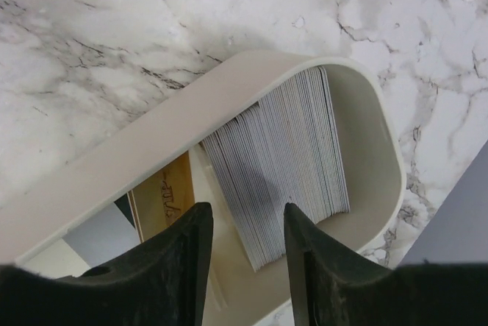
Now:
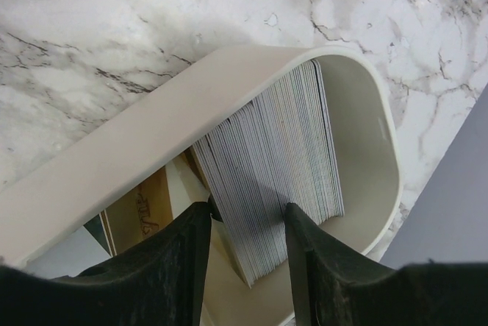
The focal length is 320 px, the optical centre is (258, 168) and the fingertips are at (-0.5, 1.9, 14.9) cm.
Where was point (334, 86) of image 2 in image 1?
[341, 91]
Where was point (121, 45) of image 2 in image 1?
[163, 48]
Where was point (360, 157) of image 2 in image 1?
[368, 159]
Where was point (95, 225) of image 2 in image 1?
[125, 205]
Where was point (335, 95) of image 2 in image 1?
[342, 99]
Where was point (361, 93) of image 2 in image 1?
[364, 99]
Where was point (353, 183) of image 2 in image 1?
[361, 183]
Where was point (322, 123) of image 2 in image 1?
[327, 127]
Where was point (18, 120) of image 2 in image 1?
[79, 111]
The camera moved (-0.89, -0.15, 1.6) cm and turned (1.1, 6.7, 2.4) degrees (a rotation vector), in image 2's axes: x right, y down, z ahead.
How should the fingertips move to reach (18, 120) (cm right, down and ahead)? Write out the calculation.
In image 1: (79, 111)
Lens distortion: small
Without the rotation = (79, 111) rotated by (-1.1, -6.7, -2.4) degrees = (25, 122)
Shift in x = 25 - 18 = 7 px, too small to triangulate
Estimated depth ≈ 13.6 cm
Right of the camera = (x - centre x) · depth / focal length = (18 - 258) · 13.6 / 320 = -10.2 cm
Down from the camera = (y - centre y) · depth / focal length = (120 - 168) · 13.6 / 320 = -2.0 cm
From the fingertips = (right, down, depth) - fingertips = (-10.2, -2.0, 13.6) - (-0.5, 1.9, 14.9) = (-9.7, -3.9, -1.3) cm
Is that point where the fingertips would close? no
